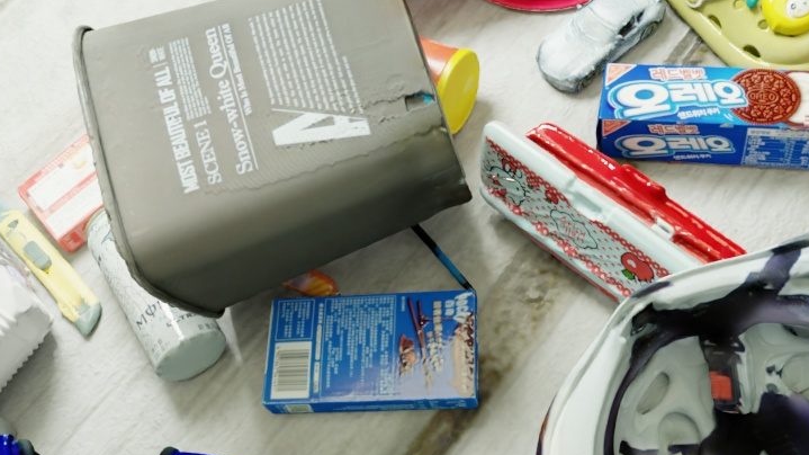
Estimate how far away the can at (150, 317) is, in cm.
80.6
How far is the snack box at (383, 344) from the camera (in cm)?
76.4
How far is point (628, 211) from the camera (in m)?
0.696
